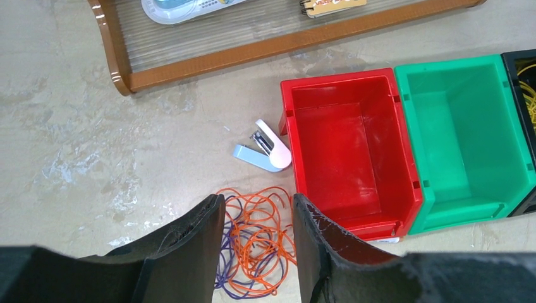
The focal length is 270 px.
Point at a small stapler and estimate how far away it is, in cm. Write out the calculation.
Pixel: (274, 160)
Edge pixels: (255, 165), (277, 137)
Span in the image = sqrt((277 - 255)^2 + (165 - 137)^2) = 36 px
Actual span: about 4.2 cm
Distance from the camera = focal length * actual span / span in the image = 270 * 4.2 / 36 = 31.5 cm
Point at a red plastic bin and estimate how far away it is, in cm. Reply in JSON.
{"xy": [343, 122], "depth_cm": 34.8}
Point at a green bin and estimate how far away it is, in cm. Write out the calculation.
Pixel: (475, 167)
Edge pixels: (456, 60), (474, 222)
Span in the image = sqrt((474 - 456)^2 + (222 - 60)^2) = 163 px
Actual span: about 18.2 cm
Distance from the camera = focal length * actual span / span in the image = 270 * 18.2 / 163 = 30.1 cm
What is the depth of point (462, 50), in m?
0.376
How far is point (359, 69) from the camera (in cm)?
36.3
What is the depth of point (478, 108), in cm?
31.3
